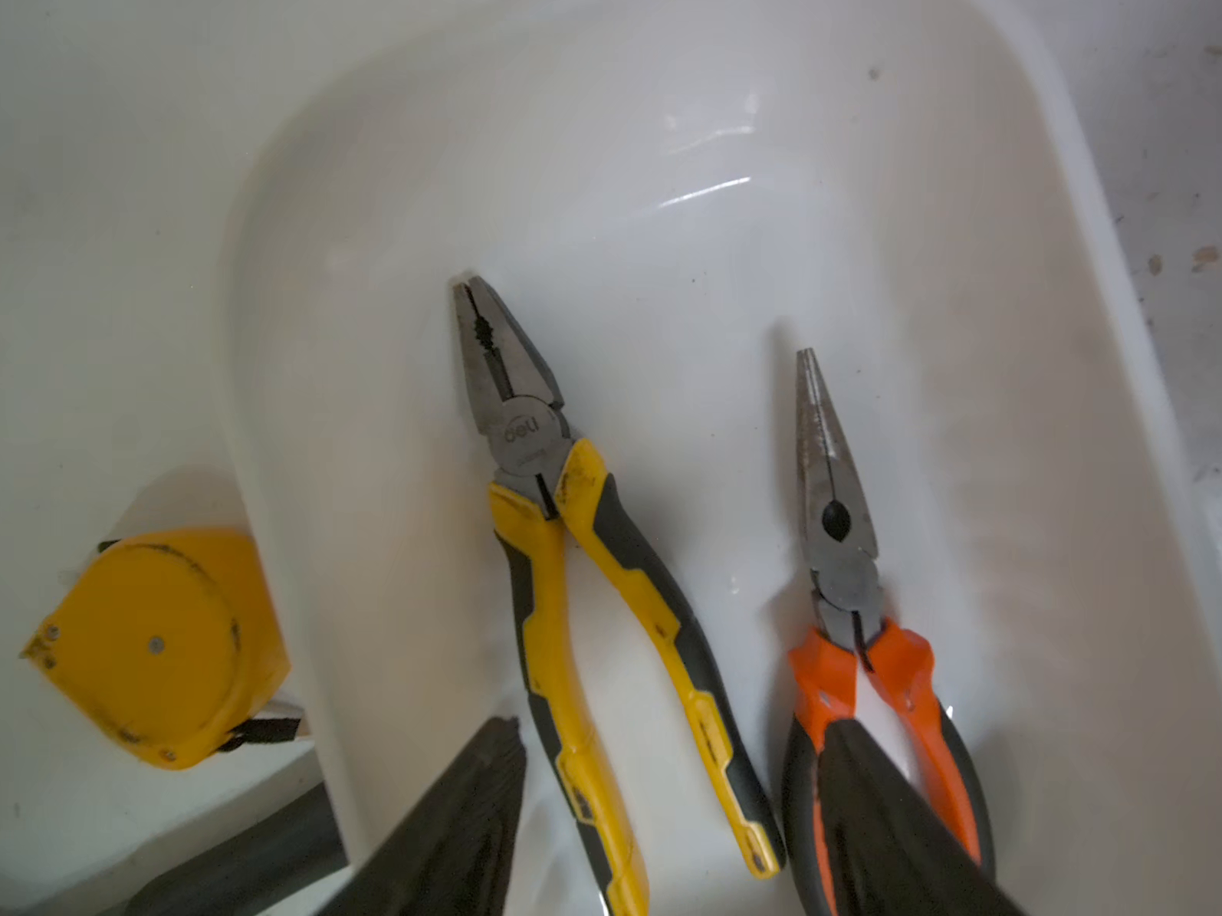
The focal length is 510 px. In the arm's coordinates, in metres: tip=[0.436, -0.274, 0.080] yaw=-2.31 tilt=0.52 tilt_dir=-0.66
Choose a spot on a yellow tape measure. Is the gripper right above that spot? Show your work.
Yellow tape measure: at (156, 641)
Going straight down, the gripper lands at: (681, 669)
Offset right in the image ~ -0.149 m
Offset up in the image ~ 0.003 m
Image right, in the arm's axes = (cos(yaw), sin(yaw)) = (cos(-2.31), sin(-2.31)) = (-0.674, -0.739)
Image up, in the arm's axes = (-sin(yaw), cos(yaw)) = (0.739, -0.674)
Move = offset right * image right + offset up * image up = -0.149 * (-0.674, -0.739) + 0.003 * (0.739, -0.674) = (0.103, 0.108) m
Goal = tip + move = (0.436, -0.274) + (0.103, 0.108) = (0.539, -0.166) m
Distance to move = sqrt(0.103**2 + 0.108**2) = 0.149 m
Lined up (within 0.02 m)? 0.149 >= 0.02, so no
